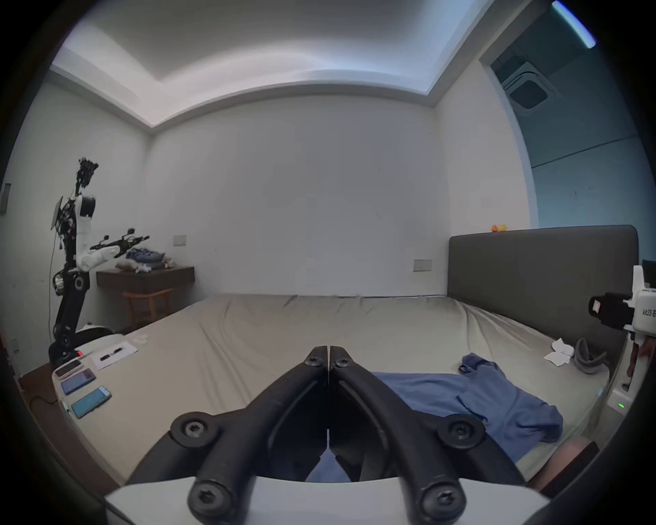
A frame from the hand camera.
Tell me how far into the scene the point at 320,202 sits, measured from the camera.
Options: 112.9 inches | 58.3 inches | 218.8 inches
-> 58.3 inches
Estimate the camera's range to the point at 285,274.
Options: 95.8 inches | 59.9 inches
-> 59.9 inches
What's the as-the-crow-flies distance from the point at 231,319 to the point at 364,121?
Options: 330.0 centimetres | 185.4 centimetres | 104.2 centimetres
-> 185.4 centimetres
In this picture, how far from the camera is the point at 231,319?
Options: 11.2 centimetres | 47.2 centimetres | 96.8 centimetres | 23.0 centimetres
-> 96.8 centimetres
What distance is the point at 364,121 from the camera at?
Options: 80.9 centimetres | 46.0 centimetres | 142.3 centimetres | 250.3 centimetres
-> 142.3 centimetres
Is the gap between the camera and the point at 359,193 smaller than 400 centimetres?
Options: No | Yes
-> Yes
